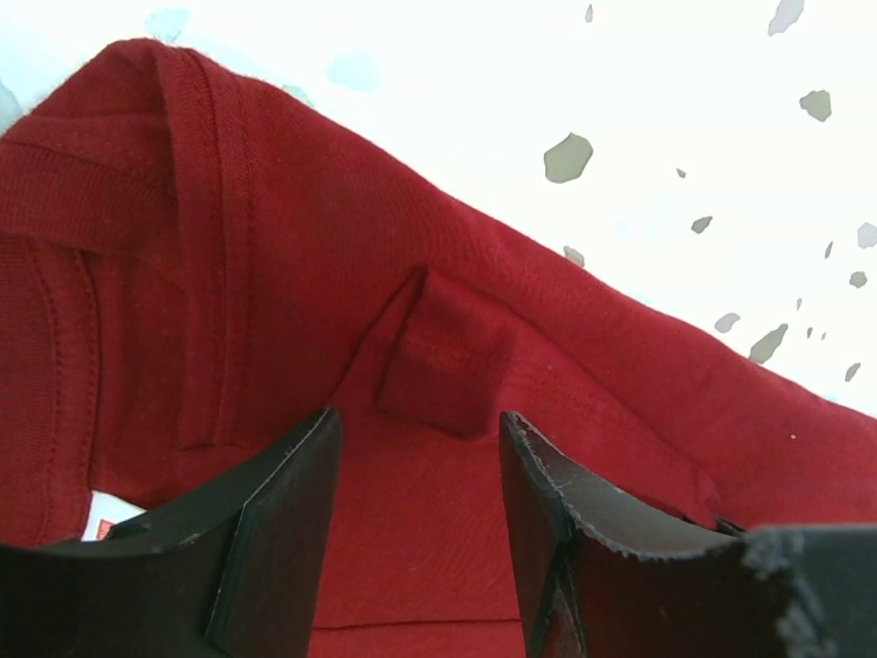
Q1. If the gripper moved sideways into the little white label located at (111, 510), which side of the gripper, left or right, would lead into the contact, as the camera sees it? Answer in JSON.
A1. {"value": "left"}

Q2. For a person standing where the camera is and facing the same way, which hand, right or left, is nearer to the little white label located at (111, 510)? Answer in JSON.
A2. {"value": "left"}

